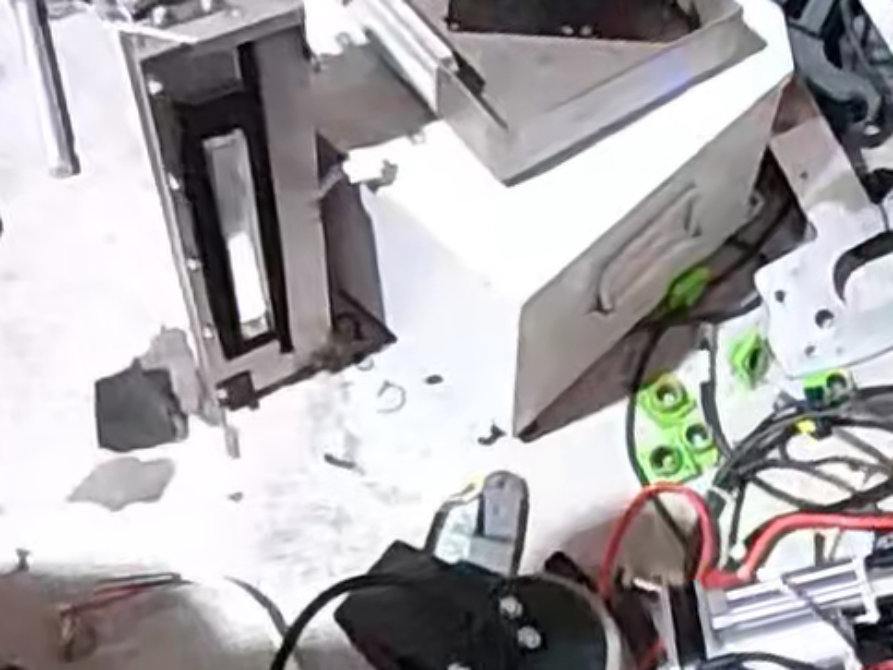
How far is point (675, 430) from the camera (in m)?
0.858
